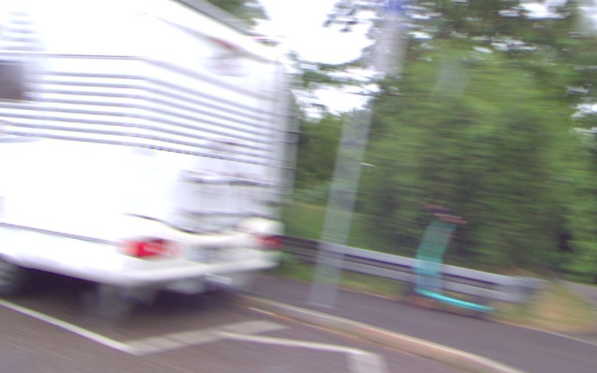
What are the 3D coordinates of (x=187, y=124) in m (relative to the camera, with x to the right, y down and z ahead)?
(-1.00, -0.55, 6.11)

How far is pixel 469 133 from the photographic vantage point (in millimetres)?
9015

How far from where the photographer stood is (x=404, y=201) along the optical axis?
9.51m

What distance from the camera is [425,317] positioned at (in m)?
7.31

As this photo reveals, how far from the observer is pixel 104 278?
5.67 m

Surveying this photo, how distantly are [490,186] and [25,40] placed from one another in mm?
6128

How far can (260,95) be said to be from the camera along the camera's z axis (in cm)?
710

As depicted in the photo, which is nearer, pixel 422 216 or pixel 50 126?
pixel 50 126

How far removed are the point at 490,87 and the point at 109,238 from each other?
5.27 m

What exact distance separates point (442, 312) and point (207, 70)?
395cm

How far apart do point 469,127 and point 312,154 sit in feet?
23.9

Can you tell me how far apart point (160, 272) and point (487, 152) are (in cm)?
517

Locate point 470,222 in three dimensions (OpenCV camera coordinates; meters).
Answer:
(2.56, 0.52, 9.36)

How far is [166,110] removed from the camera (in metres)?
5.84

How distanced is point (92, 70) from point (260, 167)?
6.81 feet

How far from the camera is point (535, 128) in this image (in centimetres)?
947

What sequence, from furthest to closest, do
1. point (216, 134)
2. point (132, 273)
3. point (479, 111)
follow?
point (479, 111)
point (216, 134)
point (132, 273)

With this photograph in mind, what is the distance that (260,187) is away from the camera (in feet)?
22.5

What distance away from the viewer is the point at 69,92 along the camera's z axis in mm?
5938

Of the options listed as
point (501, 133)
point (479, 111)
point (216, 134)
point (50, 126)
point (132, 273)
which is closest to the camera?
point (132, 273)

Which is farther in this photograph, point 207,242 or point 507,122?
point 507,122

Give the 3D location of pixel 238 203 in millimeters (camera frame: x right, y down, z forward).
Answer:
(-613, 180, 6882)
